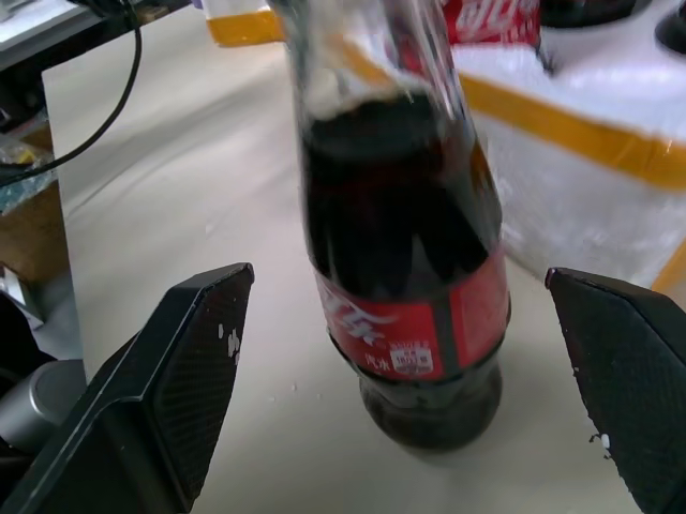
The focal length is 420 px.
<question>How far off is pixel x=92, y=344 from whoever took this picture (millimeters)? Tell me briefly.</question>
<answer>About 259 millimeters.</answer>
<question>what depth is pixel x=39, y=439 at
[millimeters] Tell me briefly.</question>
<answer>Roughly 343 millimeters from the viewpoint.</answer>
<question>What's the z-distance of pixel x=178, y=125 from the camera (millimeters)? Tell me briefly.</question>
<answer>412 millimeters.</answer>
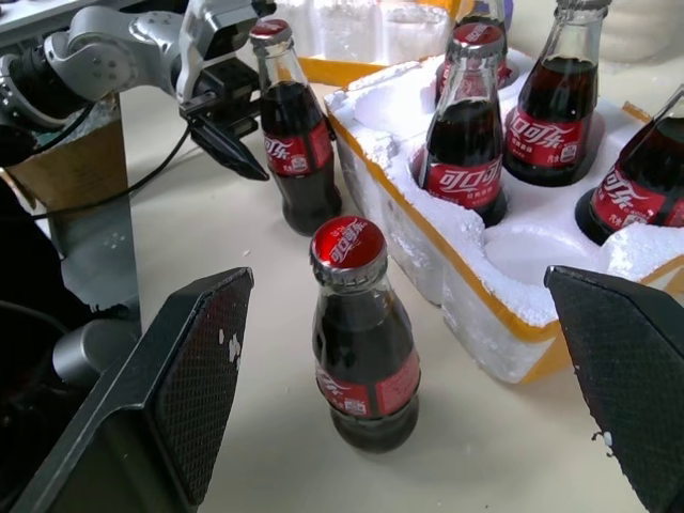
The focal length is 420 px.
<question>How far off is pixel x=377, y=284 from whoever took this picture (millimeters)? Tell me briefly.</question>
<answer>About 163 millimeters.</answer>
<question>what depth is pixel x=622, y=173 at
[millimeters] Tell me briefly.</question>
<answer>Roughly 234 millimeters from the viewpoint.</answer>
<question>What's the z-distance of pixel x=612, y=435 from the camera (millimeters)? Tell me briefly.</question>
<answer>76 millimeters.</answer>
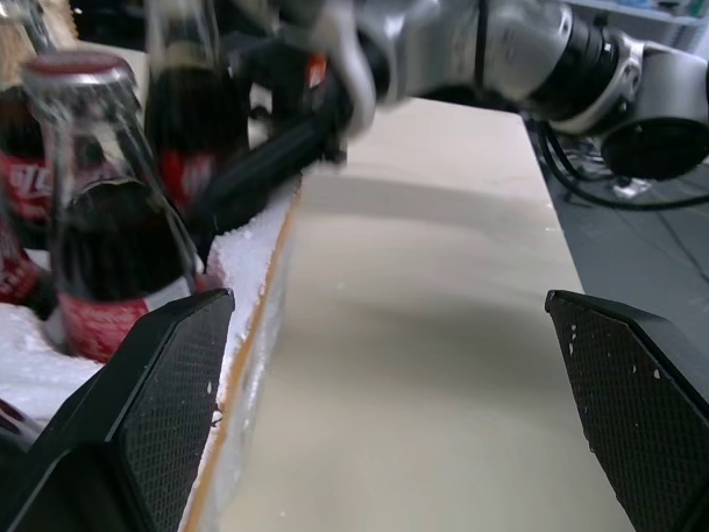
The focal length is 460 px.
<question>How far off is pixel x=158, y=426 from whoever took this picture (millimeters)? Tell me briefly.</question>
<answer>About 64 millimeters.</answer>
<question>what depth is pixel x=418, y=51 at
[millimeters] Tell me briefly.</question>
<answer>Roughly 241 millimeters from the viewpoint.</answer>
<question>What's the z-distance of pixel x=61, y=243 from the camera (millimeters)? Tell me briefly.</question>
<answer>146 millimeters.</answer>
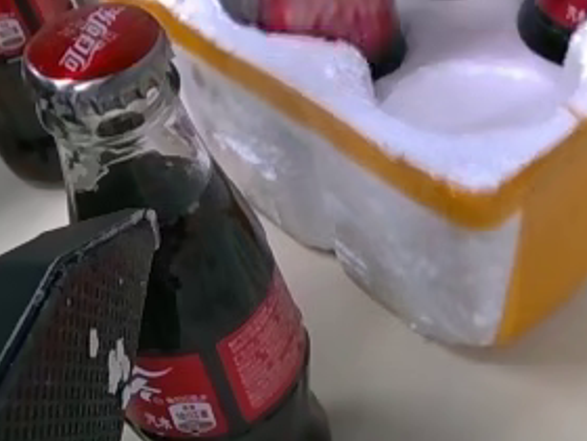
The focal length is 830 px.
<question>How far off is pixel x=388, y=112 from whoever took this picture (millimeters)? Tell me briefly.</question>
<answer>About 270 millimeters.</answer>
<question>what depth is pixel x=525, y=219 at
[millimeters] Tell me briefly.</question>
<answer>Roughly 235 millimeters from the viewpoint.</answer>
<question>What's the z-distance of pixel x=432, y=208 from the camera (millimeters)? Tell me briefly.</question>
<answer>232 millimeters.</answer>
